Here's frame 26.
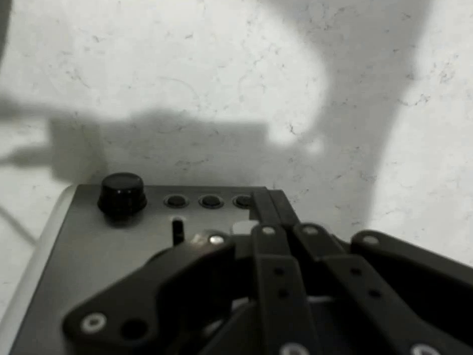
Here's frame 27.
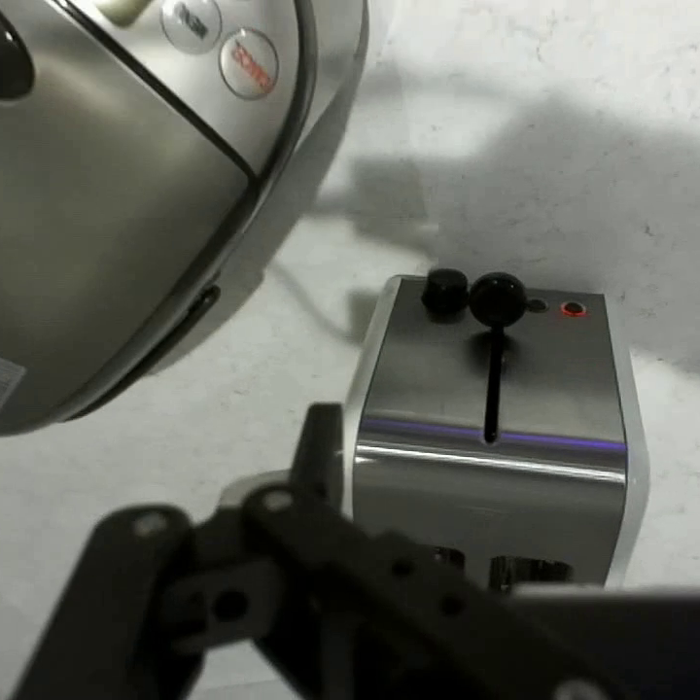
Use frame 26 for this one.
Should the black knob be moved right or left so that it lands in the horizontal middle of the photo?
right
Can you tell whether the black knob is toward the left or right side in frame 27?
right
